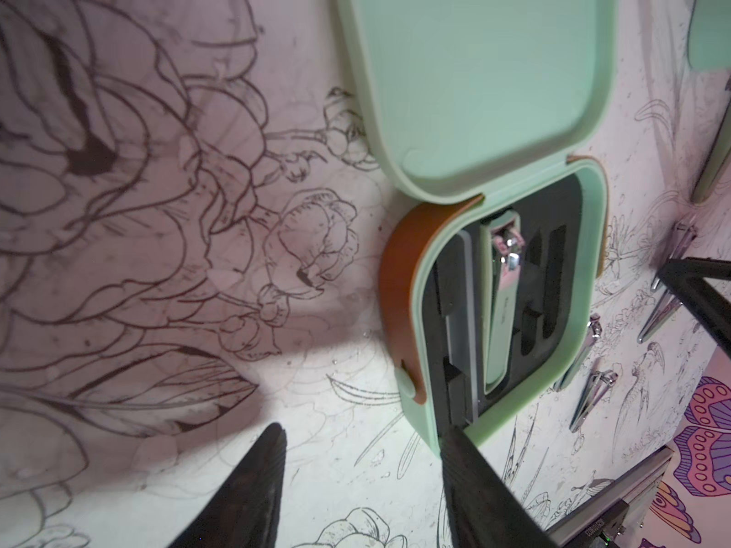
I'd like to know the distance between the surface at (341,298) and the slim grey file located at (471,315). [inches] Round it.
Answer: 2 in
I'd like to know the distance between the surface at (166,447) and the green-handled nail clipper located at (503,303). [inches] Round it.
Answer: 5 in
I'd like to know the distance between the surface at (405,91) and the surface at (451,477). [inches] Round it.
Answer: 4 in
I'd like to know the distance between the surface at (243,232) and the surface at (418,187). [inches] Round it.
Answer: 2 in
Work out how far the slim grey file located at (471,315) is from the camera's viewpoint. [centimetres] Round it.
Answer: 12 cm
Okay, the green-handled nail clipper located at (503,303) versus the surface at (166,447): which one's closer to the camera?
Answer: The surface at (166,447)
